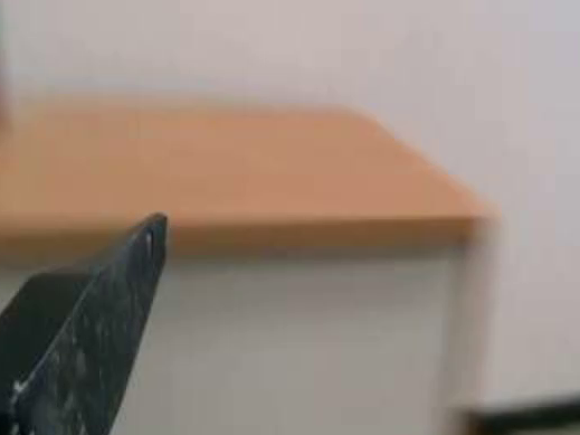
What's the distance to point <361, 19> from the camera position? No need to be exact. Use a full sentence. Answer: Judging by eye, point <361, 19> is 0.70 m from the camera.
Of point <392, 113> and point <272, 190>, which sits deeper in the scene? Use a full sentence. Answer: Between point <392, 113> and point <272, 190>, the one lying at greater depth is point <392, 113>.
Which is farther out, point <525, 64> or point <303, 346>? Use a full sentence. Answer: Of point <525, 64> and point <303, 346>, the more distant from the viewpoint is point <525, 64>.
From this vantage point, how far off is point <37, 67>? No need to be exact. Use a full sentence. Answer: The camera sees point <37, 67> at a depth of 0.63 m.
Based on this photo, what's the distance between point <525, 64> and point <392, 113>? No need to be exact. Use a full sentence. Answer: The Euclidean distance from point <525, 64> to point <392, 113> measures 0.21 m.
At what distance from the camera does point <158, 334> appear? No need to be exact. Use a full sentence. Answer: The distance between the lens and point <158, 334> is 0.37 m.
